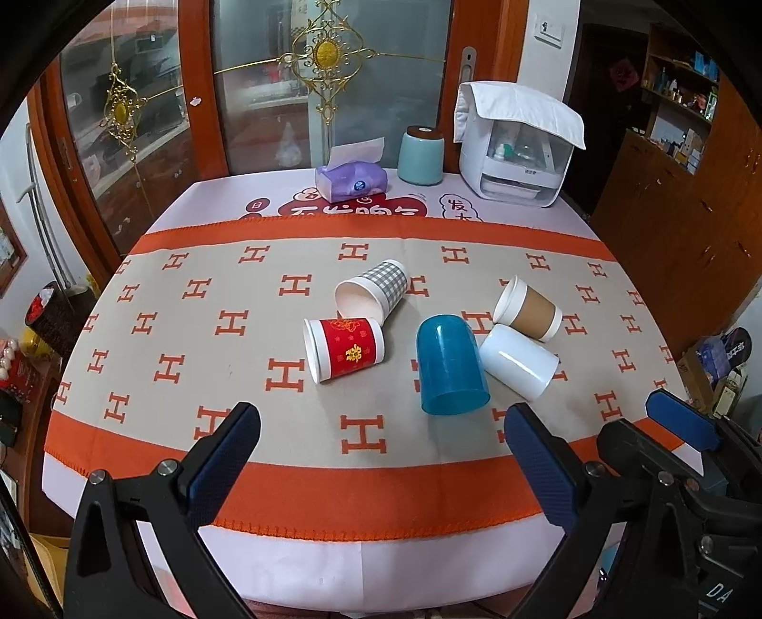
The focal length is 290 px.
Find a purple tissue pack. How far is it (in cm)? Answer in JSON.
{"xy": [355, 179], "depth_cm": 57.1}
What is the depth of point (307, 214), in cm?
55.6
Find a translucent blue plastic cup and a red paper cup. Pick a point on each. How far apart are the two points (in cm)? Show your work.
Translucent blue plastic cup: pixel (451, 373), depth ~ 28.8 cm
Red paper cup: pixel (339, 346), depth ~ 29.8 cm
Gap across the image ~ 11.6 cm
Depth gap = 29.8 - 28.8 = 1.0 cm
Straight-line distance = sqrt(gap across the image**2 + depth gap**2) = sqrt(11.6**2 + 1.0**2) = 11.6 cm
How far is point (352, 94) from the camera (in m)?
0.593
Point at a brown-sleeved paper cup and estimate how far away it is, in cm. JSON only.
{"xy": [522, 308], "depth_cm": 35.0}
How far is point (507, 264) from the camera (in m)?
0.489
